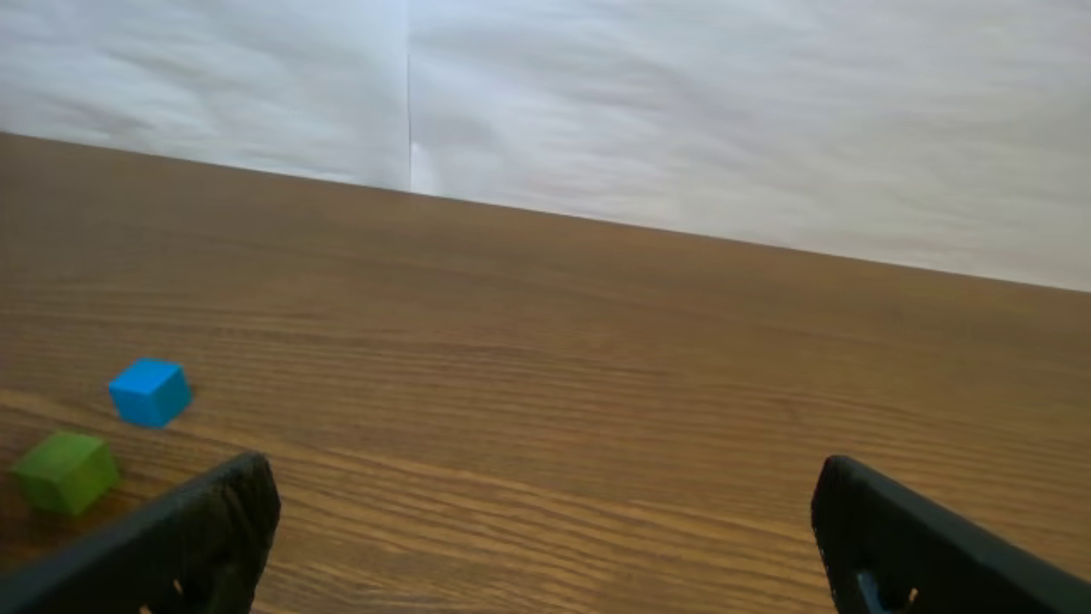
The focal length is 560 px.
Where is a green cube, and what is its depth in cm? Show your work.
Pixel: (63, 473)
Endpoints: (43, 440), (91, 504)
Apparent size = √((91 − 43)² + (504 − 440)²) = 80 px
True size ≈ 3.9 cm
Distance = focal length × true size / apparent size = 560 × 3.9 / 80 = 27.3 cm
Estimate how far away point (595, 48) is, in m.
0.538
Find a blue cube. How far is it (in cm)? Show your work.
Pixel: (149, 391)
Endpoints: (150, 359), (150, 427)
Apparent size = 427 − 359 = 68 px
True size ≈ 4.0 cm
Distance = focal length × true size / apparent size = 560 × 4.0 / 68 = 32.9 cm
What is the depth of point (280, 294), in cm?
44.9
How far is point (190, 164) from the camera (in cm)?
65.4
